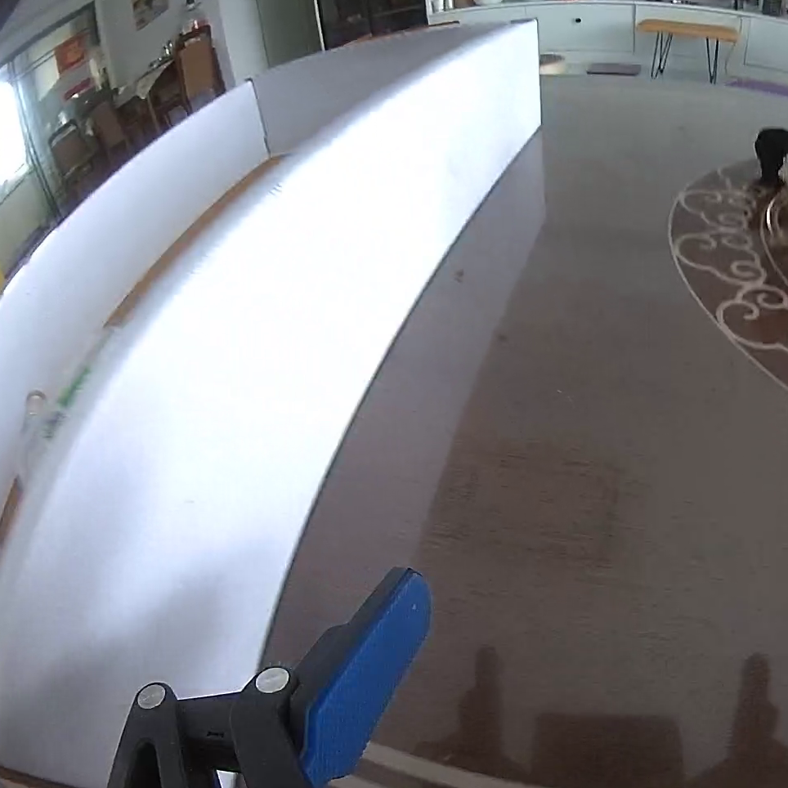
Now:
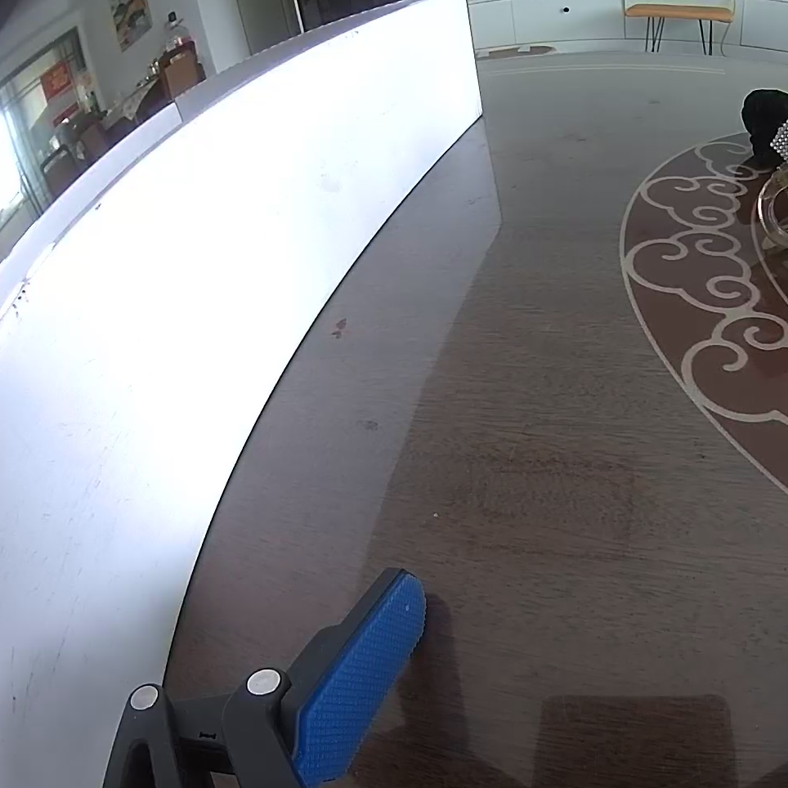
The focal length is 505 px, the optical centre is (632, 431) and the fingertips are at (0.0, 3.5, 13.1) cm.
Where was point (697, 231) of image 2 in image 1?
[722, 231]
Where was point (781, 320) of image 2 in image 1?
[781, 291]
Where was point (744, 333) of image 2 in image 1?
[756, 297]
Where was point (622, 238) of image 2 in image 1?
[669, 231]
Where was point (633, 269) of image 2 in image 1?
[679, 252]
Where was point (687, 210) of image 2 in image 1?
[714, 216]
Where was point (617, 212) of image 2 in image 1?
[664, 213]
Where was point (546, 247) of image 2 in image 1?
[613, 235]
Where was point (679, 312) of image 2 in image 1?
[713, 282]
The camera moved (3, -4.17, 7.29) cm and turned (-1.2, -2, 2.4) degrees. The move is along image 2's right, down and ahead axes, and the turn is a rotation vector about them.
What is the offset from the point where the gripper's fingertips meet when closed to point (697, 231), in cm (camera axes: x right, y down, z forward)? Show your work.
Match in image 1: (722, 231)
Lens distortion: too large to triangulate
Depth by eye ≈ 20.1 cm
Right of the camera ≈ 2.8 cm
Down from the camera ≈ -8.5 cm
From the fingertips = (right, down, depth) − fingertips = (2.8, -8.5, 20.1) − (0.0, 3.5, 13.1) = (2.8, -12.0, 7.0) cm
Between the fingers? no
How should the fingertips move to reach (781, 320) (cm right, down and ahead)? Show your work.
Match in image 1: (781, 291)
Lens distortion: too large to triangulate
Depth by eye ≈ 16.9 cm
Right of the camera ≈ 5.2 cm
Down from the camera ≈ -3.9 cm
From the fingertips = (right, down, depth) − fingertips = (5.2, -3.9, 16.9) − (0.0, 3.5, 13.1) = (5.2, -7.4, 3.8) cm
Between the fingers? no
